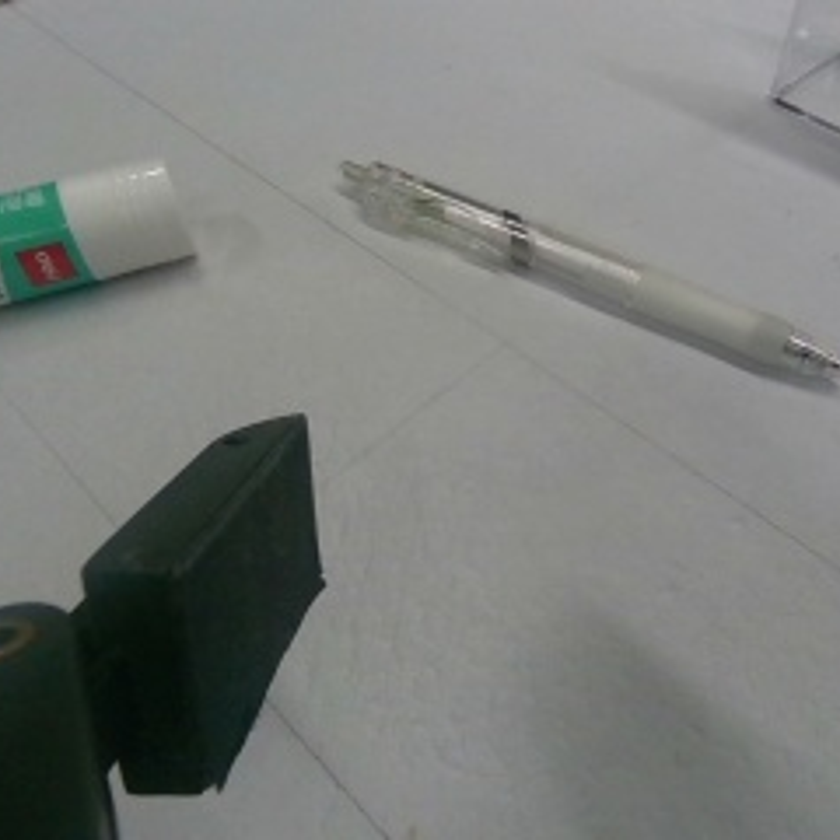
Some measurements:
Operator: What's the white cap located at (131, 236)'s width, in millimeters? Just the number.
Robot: 24
